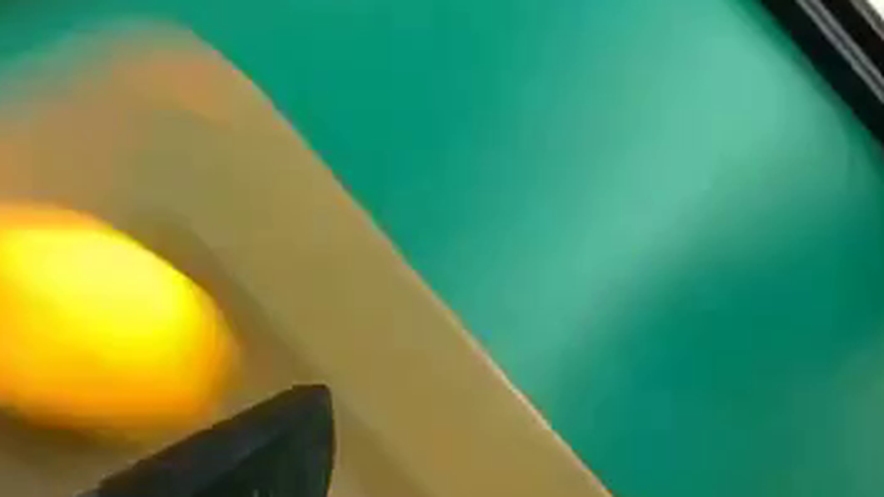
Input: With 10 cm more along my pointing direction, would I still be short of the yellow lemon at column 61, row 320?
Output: Nope
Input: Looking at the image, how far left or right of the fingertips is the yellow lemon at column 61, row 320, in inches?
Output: 4.6 in left
